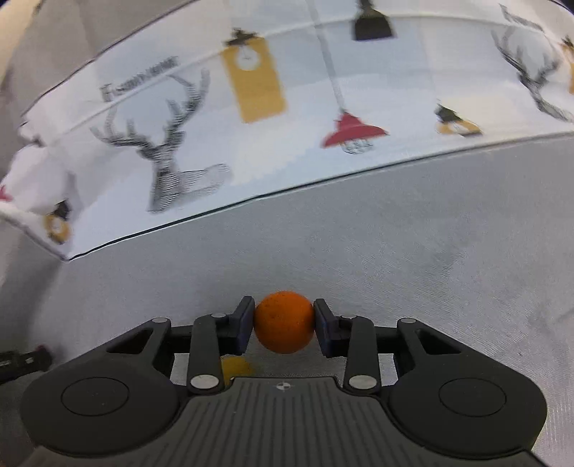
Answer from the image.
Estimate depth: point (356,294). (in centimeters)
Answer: 19.6 cm.
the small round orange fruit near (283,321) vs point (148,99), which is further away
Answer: Point (148,99).
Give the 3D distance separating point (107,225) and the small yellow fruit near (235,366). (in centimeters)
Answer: 30.7 cm.
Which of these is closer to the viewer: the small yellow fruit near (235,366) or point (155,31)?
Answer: The small yellow fruit near (235,366).
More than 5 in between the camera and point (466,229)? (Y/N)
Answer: Y.
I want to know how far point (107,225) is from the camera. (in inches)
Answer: 13.4 in.
